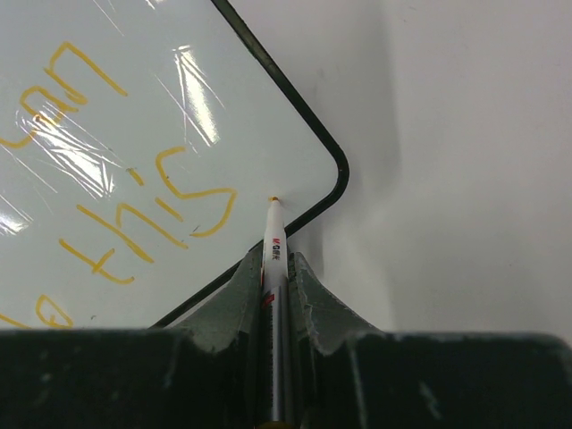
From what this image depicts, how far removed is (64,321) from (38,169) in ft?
0.32

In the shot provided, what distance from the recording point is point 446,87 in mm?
239

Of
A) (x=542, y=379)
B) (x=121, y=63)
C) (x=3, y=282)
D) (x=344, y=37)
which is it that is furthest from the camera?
(x=344, y=37)

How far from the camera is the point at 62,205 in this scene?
206 mm

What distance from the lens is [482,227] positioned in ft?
0.65

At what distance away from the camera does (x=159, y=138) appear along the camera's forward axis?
192 millimetres

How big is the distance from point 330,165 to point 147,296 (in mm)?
131

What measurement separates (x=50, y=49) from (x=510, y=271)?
24.0 centimetres

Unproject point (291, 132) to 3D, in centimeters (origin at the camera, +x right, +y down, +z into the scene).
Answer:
(0.3, -4.0, 19.2)

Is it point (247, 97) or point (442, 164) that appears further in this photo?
point (442, 164)

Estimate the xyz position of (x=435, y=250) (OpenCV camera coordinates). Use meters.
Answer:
(0.079, 0.019, 0.204)

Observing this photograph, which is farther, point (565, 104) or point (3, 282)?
point (3, 282)

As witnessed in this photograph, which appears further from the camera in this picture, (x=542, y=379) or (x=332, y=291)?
(x=332, y=291)

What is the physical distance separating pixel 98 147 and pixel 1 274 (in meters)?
0.10

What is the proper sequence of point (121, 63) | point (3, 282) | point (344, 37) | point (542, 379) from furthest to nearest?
1. point (344, 37)
2. point (3, 282)
3. point (121, 63)
4. point (542, 379)

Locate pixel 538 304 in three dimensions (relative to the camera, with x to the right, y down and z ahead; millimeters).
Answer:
(113, 40, 173)

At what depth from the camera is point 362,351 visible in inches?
1.36

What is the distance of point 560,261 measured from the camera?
0.18 meters

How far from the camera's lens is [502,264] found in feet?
0.61

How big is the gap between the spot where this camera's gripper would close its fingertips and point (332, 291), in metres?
0.08

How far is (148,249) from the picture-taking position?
21.6 centimetres

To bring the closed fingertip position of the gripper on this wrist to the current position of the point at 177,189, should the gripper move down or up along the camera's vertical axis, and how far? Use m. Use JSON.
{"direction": "up", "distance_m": 0.030}

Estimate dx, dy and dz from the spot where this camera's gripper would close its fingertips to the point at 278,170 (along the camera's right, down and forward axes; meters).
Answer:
(0.000, -0.040, 0.049)

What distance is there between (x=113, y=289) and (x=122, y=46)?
13.4 centimetres

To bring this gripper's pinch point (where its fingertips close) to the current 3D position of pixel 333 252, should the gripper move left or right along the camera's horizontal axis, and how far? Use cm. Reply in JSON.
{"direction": "right", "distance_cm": 3.2}

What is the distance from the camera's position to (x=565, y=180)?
188 millimetres
